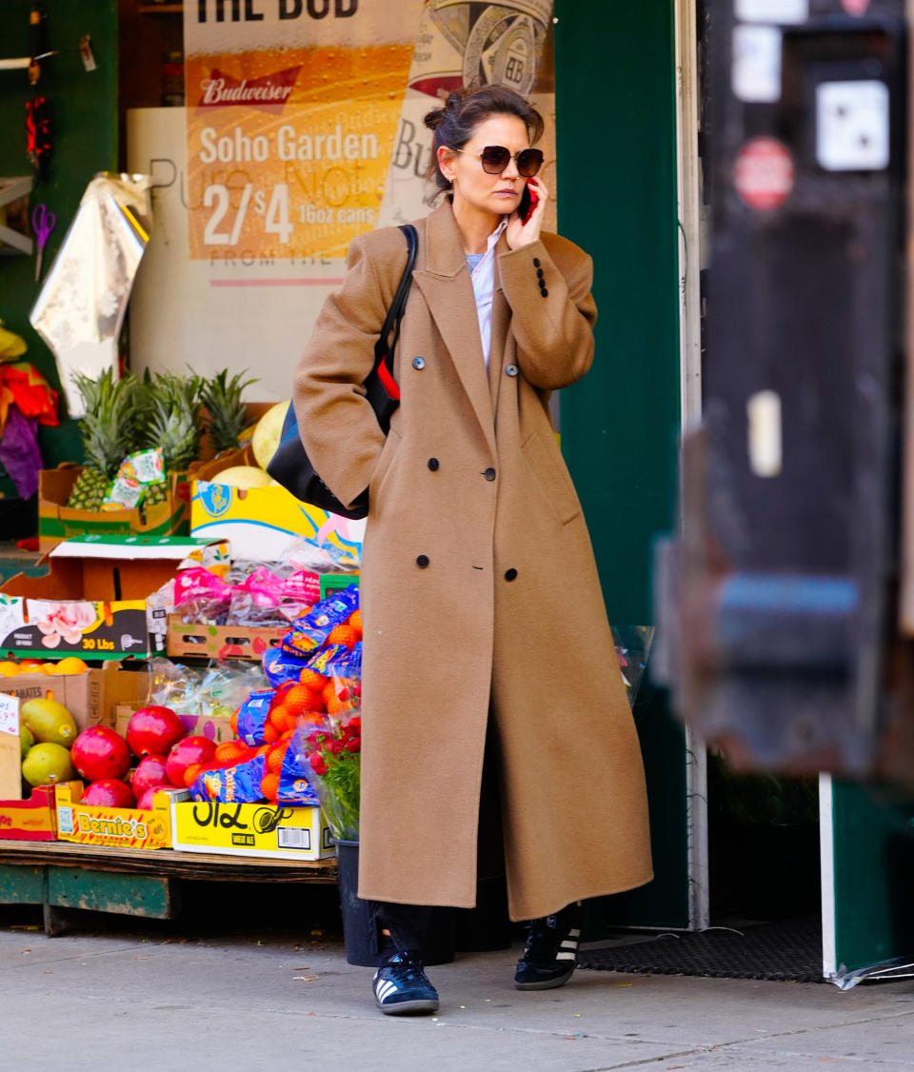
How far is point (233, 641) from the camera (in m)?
10.820
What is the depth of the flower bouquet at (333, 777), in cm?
884.4
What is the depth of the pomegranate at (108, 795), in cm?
1002.3
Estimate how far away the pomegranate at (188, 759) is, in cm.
986.7
